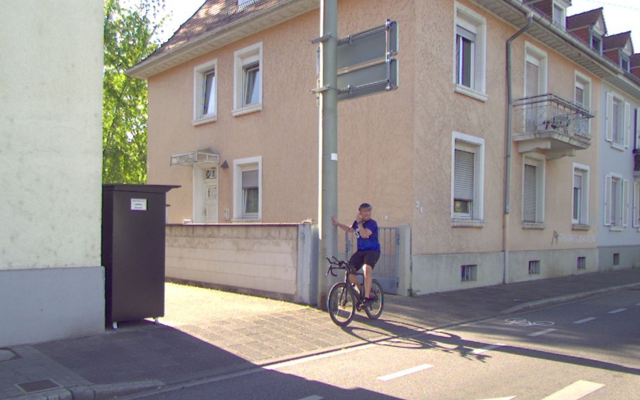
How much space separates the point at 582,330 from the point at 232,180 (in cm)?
1071

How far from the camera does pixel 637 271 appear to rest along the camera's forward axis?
71.8 feet

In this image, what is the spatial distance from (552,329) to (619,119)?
18.5m

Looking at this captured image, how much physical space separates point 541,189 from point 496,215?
3.57 metres

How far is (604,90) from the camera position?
22.5 m

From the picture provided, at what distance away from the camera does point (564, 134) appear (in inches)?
650

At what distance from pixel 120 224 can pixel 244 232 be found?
4.36 m

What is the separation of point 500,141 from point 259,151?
6712 millimetres

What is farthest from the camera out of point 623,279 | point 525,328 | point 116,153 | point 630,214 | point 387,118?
point 116,153

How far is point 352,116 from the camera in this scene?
13847 mm

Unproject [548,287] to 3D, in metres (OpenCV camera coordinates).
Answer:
(5.80, 2.20, 14.92)

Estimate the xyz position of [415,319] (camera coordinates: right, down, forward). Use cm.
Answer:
(159, 198, 946)

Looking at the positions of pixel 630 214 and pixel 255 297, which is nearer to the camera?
pixel 255 297

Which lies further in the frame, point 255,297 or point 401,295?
point 401,295

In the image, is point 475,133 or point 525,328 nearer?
point 525,328

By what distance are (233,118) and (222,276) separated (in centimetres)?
676

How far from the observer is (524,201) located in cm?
1709

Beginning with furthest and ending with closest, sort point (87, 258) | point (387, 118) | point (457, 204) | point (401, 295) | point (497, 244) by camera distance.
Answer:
1. point (497, 244)
2. point (457, 204)
3. point (387, 118)
4. point (401, 295)
5. point (87, 258)

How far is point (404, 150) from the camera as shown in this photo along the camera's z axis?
12862 mm

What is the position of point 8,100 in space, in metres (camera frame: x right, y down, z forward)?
(-3.72, -1.17, 6.01)

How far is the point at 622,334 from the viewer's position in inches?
348

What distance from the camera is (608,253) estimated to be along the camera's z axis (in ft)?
74.4

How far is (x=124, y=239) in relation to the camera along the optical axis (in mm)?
7087
